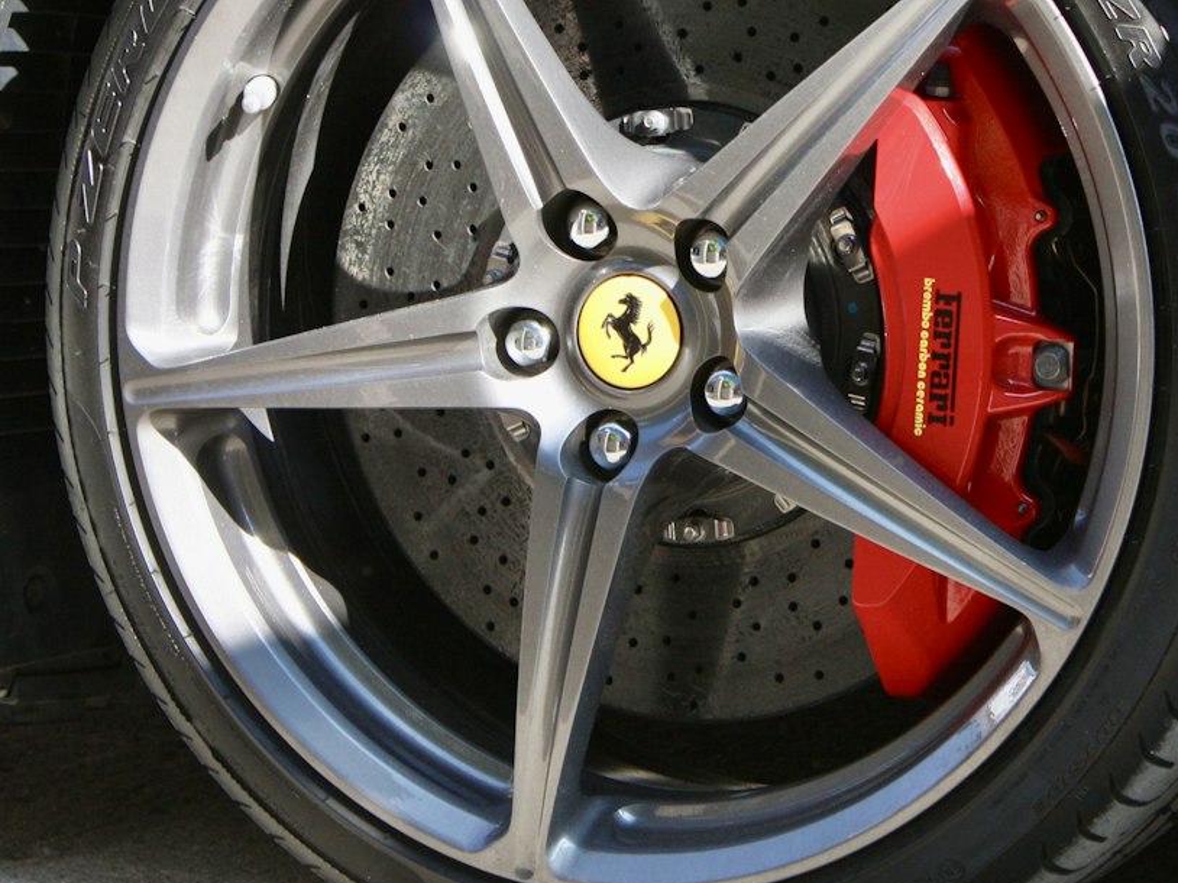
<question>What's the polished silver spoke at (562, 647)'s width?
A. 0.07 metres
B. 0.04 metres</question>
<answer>B. 0.04 metres</answer>
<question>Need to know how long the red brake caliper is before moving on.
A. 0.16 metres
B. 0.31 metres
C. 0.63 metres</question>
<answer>B. 0.31 metres</answer>
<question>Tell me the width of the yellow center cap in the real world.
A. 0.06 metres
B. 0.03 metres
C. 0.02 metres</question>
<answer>A. 0.06 metres</answer>
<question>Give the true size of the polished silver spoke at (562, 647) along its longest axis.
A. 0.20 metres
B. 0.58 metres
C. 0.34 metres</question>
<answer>A. 0.20 metres</answer>
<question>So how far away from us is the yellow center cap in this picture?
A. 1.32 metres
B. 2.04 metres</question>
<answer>A. 1.32 metres</answer>
